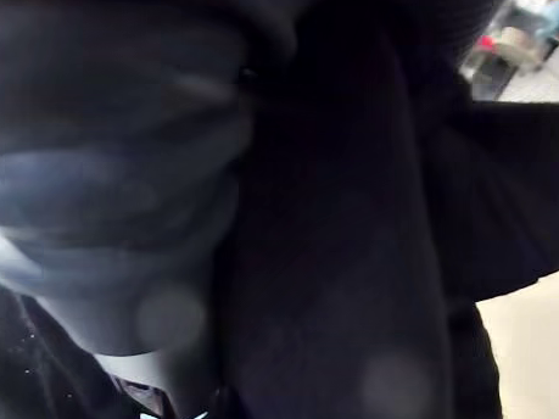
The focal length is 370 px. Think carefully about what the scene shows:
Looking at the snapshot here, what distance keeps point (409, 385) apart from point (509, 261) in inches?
1.45

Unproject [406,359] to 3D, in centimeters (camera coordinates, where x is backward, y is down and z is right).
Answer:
(-6.2, 2.7, 2.2)

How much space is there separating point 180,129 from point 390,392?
55 millimetres

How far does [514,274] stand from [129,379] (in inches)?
3.27

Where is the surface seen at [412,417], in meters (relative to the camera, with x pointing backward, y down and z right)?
(-0.061, 0.037, 0.023)

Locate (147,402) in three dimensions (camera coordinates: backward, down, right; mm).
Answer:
(-76, 40, -27)

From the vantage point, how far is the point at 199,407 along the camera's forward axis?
7.4 cm

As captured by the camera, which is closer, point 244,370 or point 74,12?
point 74,12

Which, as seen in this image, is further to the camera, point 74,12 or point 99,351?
point 99,351

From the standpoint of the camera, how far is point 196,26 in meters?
0.048

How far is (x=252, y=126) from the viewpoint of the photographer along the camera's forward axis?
0.212 ft

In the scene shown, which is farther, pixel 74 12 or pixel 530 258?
pixel 530 258

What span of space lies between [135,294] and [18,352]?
56 mm

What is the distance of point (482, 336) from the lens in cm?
7.7

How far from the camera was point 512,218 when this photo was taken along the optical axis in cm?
7.5

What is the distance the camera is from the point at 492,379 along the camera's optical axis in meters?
0.075

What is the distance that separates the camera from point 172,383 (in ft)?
0.231

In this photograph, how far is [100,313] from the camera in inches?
2.43

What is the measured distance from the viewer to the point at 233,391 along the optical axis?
70 mm

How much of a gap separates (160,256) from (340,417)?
0.137 feet

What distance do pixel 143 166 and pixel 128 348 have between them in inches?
1.34
